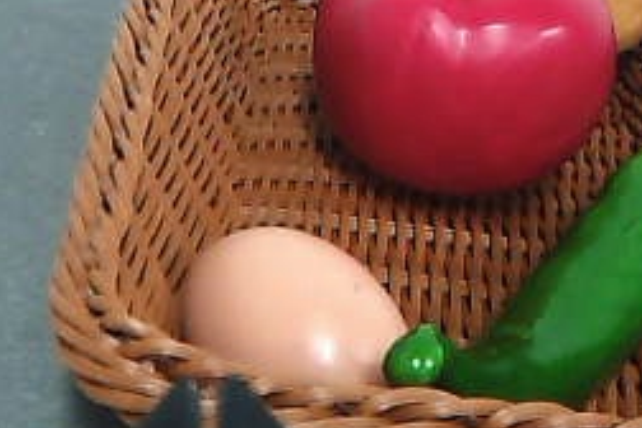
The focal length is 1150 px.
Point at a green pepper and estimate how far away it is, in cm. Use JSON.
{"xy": [599, 273], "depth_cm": 27.5}
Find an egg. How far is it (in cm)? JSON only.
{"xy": [289, 309], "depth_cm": 24.1}
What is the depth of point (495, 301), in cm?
31.0
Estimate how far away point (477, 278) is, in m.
0.316
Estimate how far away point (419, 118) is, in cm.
31.1
